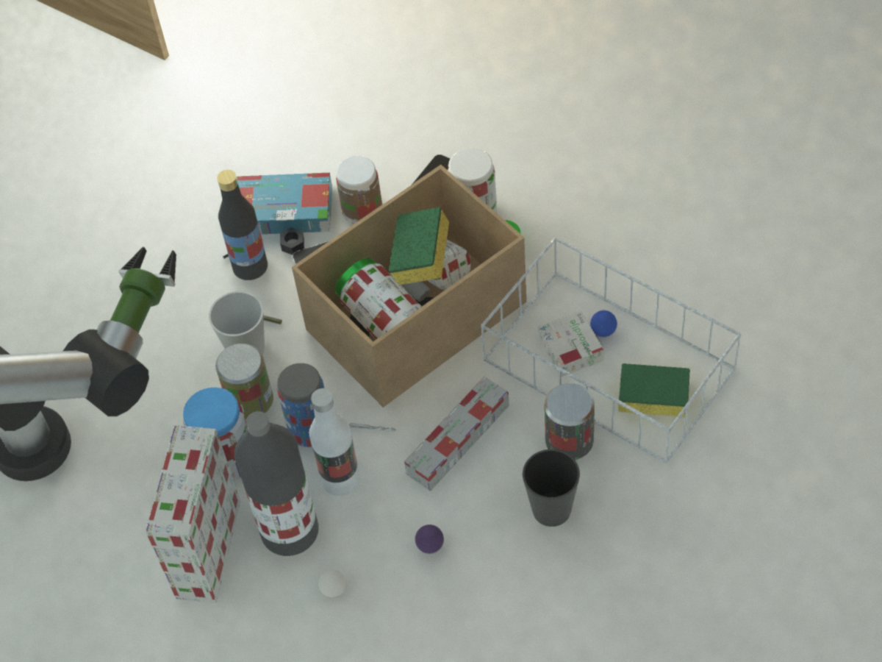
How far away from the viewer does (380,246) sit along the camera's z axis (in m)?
2.648

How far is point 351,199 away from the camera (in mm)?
2726

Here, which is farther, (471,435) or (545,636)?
(471,435)

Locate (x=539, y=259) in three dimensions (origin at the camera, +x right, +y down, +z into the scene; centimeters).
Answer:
(15.5, -11.3, 259.9)

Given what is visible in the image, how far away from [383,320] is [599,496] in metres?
0.423

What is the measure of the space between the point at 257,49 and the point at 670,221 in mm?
845

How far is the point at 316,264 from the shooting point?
8.396ft

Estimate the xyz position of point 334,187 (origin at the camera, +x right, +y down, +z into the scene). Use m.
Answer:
(-0.183, -0.247, 2.836)

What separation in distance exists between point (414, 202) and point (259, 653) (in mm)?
754

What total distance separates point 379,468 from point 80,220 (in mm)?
733

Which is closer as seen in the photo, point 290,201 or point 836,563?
point 836,563

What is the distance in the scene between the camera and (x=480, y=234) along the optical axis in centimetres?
264.7

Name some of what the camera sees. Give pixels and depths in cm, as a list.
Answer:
- box [289, 201]: 277.6 cm

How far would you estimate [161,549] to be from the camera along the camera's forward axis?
2.278m

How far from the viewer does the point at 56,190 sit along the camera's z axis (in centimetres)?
287.3

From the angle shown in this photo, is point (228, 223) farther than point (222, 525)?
Yes

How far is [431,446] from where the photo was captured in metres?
2.483

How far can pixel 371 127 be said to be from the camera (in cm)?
290.8
